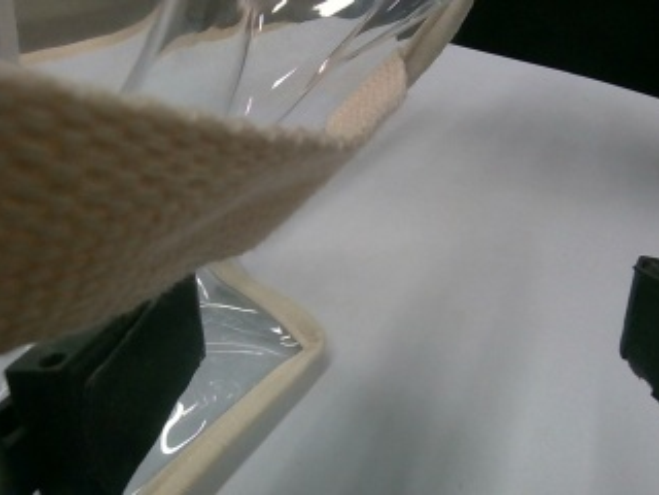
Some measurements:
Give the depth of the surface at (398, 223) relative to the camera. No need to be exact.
About 251 millimeters from the camera.
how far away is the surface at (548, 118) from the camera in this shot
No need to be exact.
The surface at (548, 118) sits about 399 millimeters away.
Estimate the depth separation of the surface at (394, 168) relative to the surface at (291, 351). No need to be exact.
About 129 millimeters.
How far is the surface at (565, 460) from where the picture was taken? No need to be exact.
It's roughly 148 millimeters from the lens.
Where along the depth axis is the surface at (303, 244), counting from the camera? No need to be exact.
231 millimeters or so.
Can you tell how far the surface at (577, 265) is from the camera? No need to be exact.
Close to 235 millimeters.
